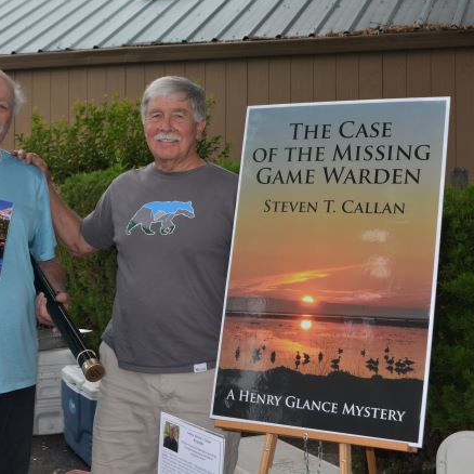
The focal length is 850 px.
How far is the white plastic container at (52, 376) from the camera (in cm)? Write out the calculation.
Edge pixels: (56, 348), (56, 398)
Physical size ~ 32.2 cm
Size in the image = 398 - 348 = 50 px
Distance from the camera = focal length * physical size / size in the image = 850 * 32.2 / 50 = 547.4 cm
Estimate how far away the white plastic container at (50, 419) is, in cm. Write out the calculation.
Edge pixels: (48, 399), (48, 435)
Physical size ~ 23.5 cm
Size in the image = 435 - 399 = 36 px
Distance from the camera = focal length * physical size / size in the image = 850 * 23.5 / 36 = 554.9 cm
